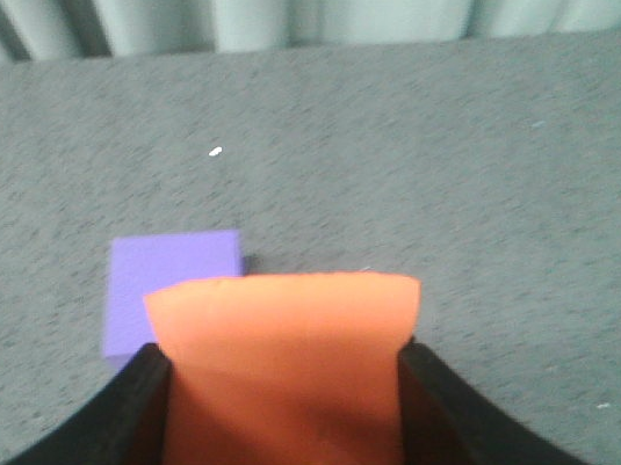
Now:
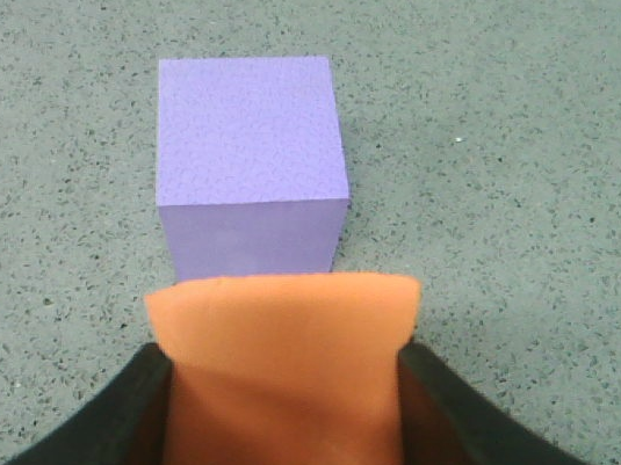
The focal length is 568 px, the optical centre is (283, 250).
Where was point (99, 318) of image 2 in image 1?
hidden
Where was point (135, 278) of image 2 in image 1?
hidden
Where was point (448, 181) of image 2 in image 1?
hidden
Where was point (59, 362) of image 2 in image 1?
hidden
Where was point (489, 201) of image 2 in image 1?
hidden
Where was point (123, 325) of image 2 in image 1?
hidden
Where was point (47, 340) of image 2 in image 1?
hidden
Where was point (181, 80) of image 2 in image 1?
[127, 252]
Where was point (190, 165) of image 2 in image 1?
[130, 319]
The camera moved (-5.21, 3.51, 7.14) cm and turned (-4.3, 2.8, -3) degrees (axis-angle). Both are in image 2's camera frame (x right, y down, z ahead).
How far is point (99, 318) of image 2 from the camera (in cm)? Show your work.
In image 1: hidden, so can't triangulate
Estimated depth ≈ 21.8 cm
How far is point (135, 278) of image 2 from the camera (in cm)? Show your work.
In image 1: hidden, so can't triangulate
Estimated depth ≈ 22.6 cm
